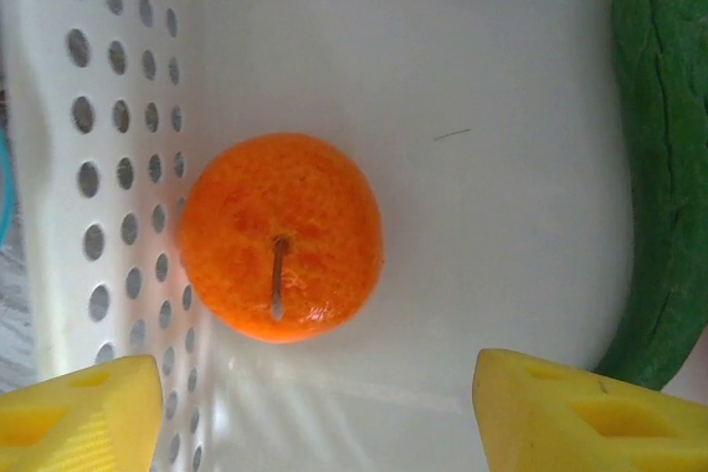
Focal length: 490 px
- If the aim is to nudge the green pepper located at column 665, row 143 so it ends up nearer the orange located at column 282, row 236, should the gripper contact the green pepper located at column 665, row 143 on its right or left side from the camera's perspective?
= right
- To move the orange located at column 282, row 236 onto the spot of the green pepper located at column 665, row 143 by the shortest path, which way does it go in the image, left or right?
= right
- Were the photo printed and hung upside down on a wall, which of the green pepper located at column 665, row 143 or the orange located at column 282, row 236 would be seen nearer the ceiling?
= the orange
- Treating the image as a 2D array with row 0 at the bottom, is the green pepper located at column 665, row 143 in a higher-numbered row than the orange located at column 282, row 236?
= yes
